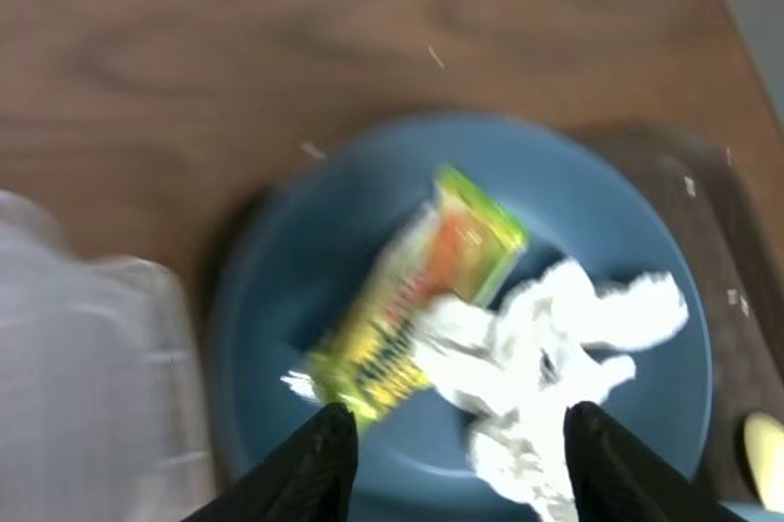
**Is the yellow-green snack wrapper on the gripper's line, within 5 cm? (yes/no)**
yes

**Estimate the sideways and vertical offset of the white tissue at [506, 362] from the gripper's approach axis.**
2.3 cm to the right / 6.5 cm down

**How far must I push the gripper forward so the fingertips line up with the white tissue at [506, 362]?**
approximately 10.2 cm

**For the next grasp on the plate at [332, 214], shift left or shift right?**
left

